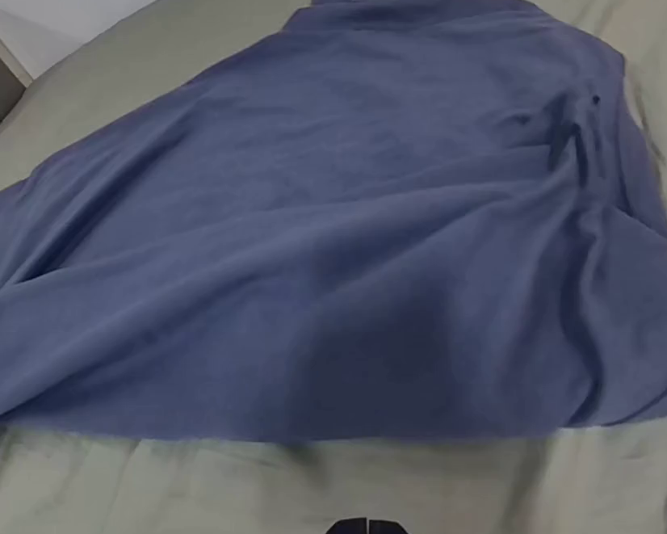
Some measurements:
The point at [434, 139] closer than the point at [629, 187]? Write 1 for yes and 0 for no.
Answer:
0
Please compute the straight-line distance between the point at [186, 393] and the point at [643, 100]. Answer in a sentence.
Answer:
The segment joining the point at [186, 393] and the point at [643, 100] has a length of 29.4 cm.
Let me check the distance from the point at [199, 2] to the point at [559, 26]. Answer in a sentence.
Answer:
The segment joining the point at [199, 2] and the point at [559, 26] has a length of 65.0 cm.
